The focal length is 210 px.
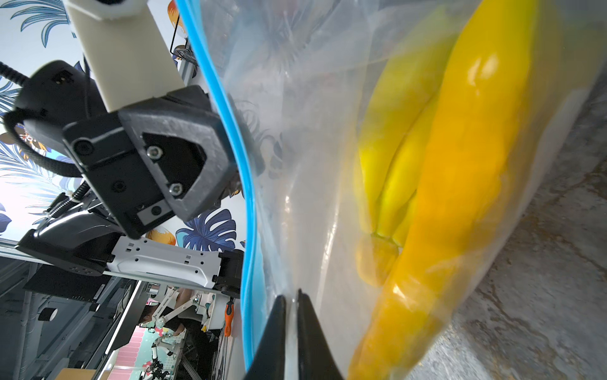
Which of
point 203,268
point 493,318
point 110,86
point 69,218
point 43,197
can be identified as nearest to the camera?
point 110,86

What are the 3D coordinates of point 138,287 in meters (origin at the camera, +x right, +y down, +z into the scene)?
(-0.645, 0.392, 0.877)

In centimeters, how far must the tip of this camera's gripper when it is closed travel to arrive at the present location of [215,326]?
96.7

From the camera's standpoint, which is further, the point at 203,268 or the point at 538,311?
the point at 203,268

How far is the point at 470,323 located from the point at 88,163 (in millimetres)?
281

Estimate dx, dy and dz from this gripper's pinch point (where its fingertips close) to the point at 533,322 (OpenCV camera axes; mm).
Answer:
(149, 29, 37)

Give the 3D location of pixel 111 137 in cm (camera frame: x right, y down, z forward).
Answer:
(-11.0, -2.7, 12.7)

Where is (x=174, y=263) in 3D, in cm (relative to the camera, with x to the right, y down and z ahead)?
(-23.5, 14.2, 41.6)

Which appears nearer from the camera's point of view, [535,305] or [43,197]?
[535,305]

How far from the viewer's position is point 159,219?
0.16 meters

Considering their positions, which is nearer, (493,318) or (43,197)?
(493,318)

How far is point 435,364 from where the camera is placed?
0.17 metres

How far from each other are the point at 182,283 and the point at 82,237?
0.18m

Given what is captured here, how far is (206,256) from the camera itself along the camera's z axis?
45.3cm

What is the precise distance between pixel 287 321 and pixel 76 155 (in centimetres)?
14.5

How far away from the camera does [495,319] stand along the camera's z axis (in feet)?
0.49

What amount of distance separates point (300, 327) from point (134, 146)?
13.3cm

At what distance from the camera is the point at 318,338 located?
0.222ft

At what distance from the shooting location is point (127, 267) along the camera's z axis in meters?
0.39

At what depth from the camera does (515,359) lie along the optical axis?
13.5 cm

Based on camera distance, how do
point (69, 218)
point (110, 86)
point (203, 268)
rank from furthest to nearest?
point (203, 268) > point (69, 218) > point (110, 86)

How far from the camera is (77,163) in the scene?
124 millimetres

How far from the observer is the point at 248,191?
8.2cm

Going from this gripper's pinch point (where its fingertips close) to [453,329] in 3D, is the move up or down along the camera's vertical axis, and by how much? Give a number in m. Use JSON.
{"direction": "down", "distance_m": 0.056}

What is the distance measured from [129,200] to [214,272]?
343mm

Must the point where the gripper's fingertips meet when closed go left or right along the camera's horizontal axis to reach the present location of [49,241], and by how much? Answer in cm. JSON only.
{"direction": "left", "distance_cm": 36.6}

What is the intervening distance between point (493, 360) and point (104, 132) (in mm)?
285
